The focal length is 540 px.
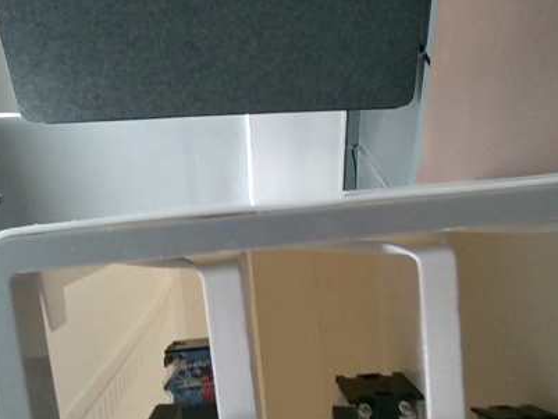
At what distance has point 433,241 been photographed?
0.558 feet

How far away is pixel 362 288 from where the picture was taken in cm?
21.5

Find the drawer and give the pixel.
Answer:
[114, 355]

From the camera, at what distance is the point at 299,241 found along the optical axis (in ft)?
0.507

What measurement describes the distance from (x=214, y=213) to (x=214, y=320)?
3.3 cm

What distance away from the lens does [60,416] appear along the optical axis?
6.65 inches

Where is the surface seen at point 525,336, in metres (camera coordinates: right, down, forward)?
(0.109, 0.056, 0.233)

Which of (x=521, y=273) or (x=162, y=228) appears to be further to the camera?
(x=521, y=273)

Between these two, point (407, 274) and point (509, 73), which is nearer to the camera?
point (407, 274)

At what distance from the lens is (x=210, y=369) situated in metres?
0.227

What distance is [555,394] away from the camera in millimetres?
226

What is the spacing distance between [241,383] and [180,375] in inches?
2.93

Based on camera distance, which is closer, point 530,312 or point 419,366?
point 419,366

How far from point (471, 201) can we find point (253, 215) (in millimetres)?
64

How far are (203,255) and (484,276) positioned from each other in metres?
0.124

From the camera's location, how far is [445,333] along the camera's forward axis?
0.555 ft

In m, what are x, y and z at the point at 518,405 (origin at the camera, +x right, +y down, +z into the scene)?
(0.112, 0.092, 0.244)

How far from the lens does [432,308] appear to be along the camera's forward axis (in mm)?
169
